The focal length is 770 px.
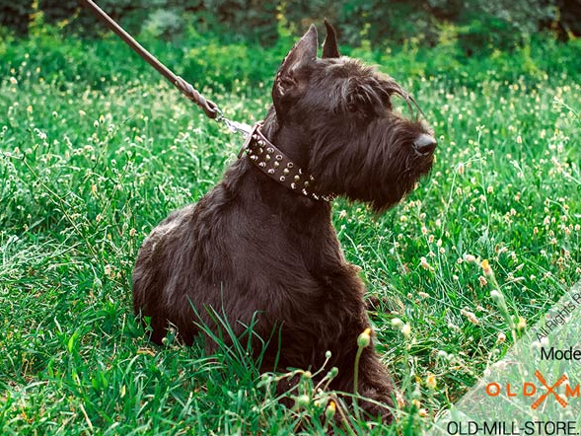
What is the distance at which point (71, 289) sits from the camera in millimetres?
3796

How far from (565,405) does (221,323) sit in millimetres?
1262

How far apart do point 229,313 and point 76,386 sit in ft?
2.04

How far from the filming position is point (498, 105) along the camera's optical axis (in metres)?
7.54

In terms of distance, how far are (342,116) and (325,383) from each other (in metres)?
1.03

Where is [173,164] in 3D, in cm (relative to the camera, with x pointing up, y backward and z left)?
(37, -527, 80)

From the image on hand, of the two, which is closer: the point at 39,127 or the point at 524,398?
the point at 524,398

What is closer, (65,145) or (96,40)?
(65,145)

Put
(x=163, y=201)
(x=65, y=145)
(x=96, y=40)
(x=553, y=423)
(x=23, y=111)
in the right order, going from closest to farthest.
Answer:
1. (x=553, y=423)
2. (x=163, y=201)
3. (x=65, y=145)
4. (x=23, y=111)
5. (x=96, y=40)

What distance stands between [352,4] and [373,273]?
8.29m

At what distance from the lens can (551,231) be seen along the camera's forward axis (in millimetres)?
3957

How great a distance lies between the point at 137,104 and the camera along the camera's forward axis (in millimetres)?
7229

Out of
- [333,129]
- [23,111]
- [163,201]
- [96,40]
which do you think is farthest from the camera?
[96,40]

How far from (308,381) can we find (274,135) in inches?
42.5

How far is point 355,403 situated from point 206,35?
10236mm

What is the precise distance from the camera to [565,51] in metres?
10.6

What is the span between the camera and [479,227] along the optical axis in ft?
13.9

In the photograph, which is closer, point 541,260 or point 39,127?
point 541,260

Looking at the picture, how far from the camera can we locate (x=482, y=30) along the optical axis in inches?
441

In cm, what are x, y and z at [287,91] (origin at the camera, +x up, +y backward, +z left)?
(49, -300, 1)

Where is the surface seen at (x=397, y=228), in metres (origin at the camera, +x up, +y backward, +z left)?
(-0.06, -4.36, -0.60)

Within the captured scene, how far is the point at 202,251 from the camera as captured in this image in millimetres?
3106

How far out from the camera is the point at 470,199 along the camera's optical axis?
4635mm
